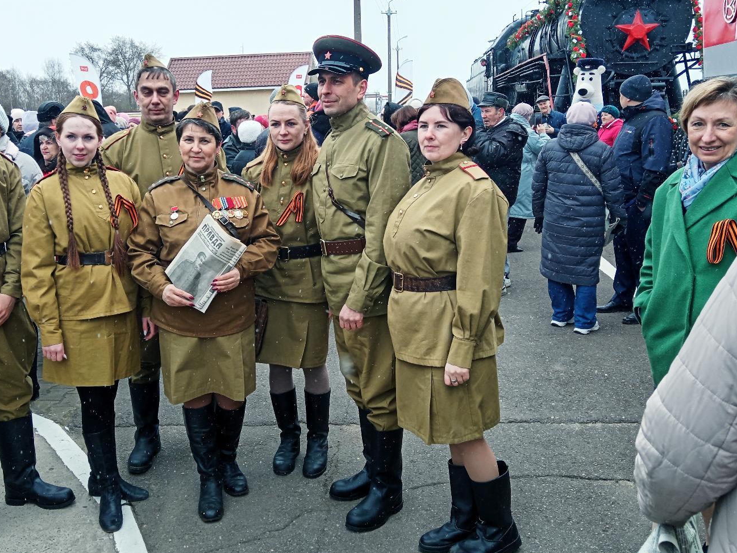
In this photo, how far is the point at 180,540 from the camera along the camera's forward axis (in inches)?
126

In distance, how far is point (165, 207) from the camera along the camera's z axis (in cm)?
336

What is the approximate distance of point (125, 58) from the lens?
4977 centimetres

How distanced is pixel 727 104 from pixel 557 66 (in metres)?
12.5

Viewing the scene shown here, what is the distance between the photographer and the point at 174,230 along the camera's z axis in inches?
132

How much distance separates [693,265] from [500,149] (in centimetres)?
444

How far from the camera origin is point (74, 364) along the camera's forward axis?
3260 millimetres

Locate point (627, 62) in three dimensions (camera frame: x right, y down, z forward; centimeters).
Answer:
(438, -363, 1192)

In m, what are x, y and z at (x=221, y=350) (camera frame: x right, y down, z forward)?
(-0.73, 0.37, 3.42)

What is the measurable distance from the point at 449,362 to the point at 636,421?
2.11 m

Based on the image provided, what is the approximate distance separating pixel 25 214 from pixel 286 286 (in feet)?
4.40

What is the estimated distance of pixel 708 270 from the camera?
2688mm

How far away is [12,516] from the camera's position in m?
3.41

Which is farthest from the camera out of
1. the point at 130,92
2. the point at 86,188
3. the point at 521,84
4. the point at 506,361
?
the point at 130,92

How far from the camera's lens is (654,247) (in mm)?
3000

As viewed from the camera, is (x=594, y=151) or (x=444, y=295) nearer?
(x=444, y=295)

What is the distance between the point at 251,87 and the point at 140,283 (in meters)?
28.2

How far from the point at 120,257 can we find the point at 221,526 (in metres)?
1.38

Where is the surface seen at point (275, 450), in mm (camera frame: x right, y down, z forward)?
(-549, 1028, 4092)

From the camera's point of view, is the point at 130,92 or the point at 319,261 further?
the point at 130,92

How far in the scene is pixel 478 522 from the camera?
306cm

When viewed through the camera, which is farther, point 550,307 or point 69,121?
point 550,307

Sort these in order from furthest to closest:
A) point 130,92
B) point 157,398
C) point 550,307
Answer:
point 130,92 → point 550,307 → point 157,398
